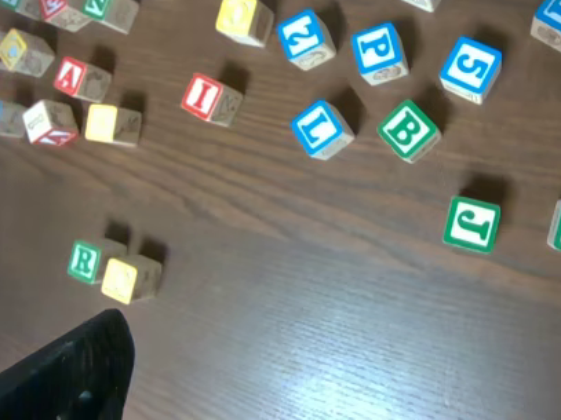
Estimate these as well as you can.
To pick up the blue-framed cube @ column 472, row 69, how wide is it across? [centimeters] Just the number.
3
From where this photo was taken, how far away is the blue-framed cube @ column 472, row 69? [centimeters] Just the number.
28
Give the 3D distance separating the blue-framed cube @ column 472, row 69 and the yellow block @ column 239, row 4. [centimeters] Just the number.
18
